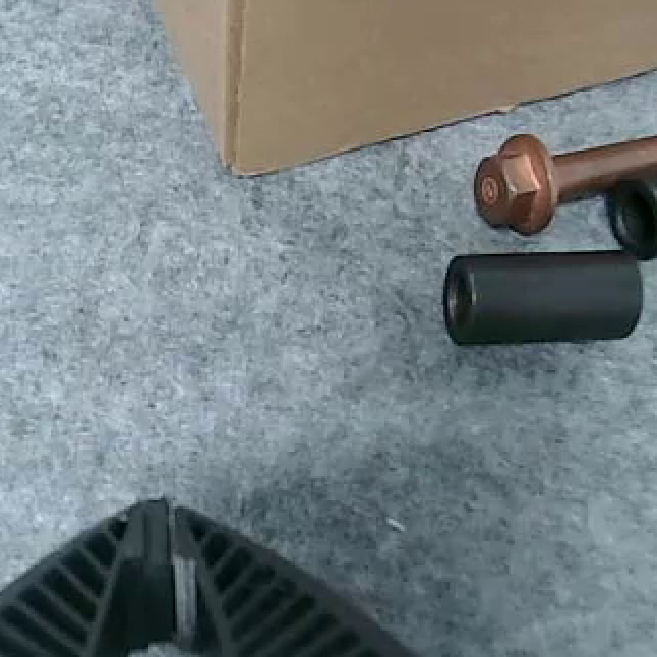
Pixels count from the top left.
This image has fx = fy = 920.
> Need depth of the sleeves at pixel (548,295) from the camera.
Somewhere near 0.177 m.
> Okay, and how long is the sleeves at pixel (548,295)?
It's about 0.037 m long.
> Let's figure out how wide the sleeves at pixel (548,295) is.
About 0.017 m, judging by the image.
